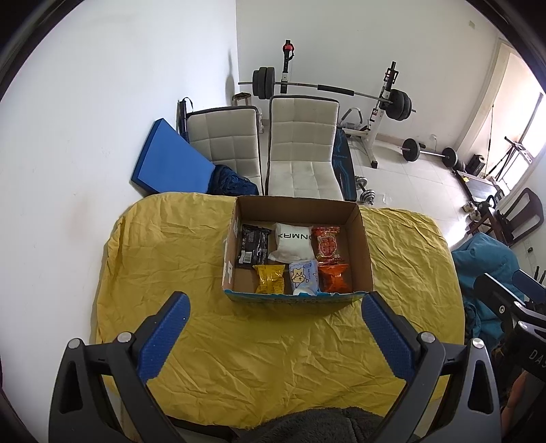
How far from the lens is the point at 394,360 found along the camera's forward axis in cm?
6.9

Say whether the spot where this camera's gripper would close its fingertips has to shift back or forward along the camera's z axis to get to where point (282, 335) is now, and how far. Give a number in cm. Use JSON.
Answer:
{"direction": "forward", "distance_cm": 33.8}

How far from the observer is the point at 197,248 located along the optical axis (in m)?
0.578

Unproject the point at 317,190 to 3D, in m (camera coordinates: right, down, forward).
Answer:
(0.235, -0.230, 1.128)

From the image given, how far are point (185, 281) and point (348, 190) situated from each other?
56.21 inches

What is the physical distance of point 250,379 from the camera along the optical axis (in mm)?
407

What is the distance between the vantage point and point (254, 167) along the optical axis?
1123 mm

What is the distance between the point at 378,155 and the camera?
2.051 metres

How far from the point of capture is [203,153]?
1.019 m

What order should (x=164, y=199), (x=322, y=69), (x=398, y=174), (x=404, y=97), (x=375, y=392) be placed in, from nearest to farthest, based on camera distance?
1. (x=375, y=392)
2. (x=164, y=199)
3. (x=404, y=97)
4. (x=322, y=69)
5. (x=398, y=174)

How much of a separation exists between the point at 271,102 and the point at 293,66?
107.8 cm

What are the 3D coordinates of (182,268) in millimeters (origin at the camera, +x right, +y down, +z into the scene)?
(-261, 103, 545)

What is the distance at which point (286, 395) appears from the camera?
1.267 feet

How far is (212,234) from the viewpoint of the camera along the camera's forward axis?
0.604 m

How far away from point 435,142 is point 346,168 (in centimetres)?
173.2

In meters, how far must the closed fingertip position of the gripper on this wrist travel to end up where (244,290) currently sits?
0.410

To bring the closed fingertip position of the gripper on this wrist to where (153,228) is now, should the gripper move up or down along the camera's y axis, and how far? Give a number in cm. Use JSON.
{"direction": "up", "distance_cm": 4.7}

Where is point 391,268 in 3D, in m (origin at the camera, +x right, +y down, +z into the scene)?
(0.355, 0.111, 0.561)

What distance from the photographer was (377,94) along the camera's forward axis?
5.476 feet

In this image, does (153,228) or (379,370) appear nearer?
(379,370)

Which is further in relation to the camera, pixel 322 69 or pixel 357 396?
pixel 322 69

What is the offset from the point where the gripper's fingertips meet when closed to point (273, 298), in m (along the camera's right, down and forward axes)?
(-0.002, 0.114, 0.320)

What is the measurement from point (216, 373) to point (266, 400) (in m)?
0.137

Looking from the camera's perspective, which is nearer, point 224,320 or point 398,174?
point 224,320

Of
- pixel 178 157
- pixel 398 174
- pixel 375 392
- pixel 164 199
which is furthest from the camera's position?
pixel 398 174

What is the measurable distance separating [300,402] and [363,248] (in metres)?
0.419

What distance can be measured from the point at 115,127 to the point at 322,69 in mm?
1907
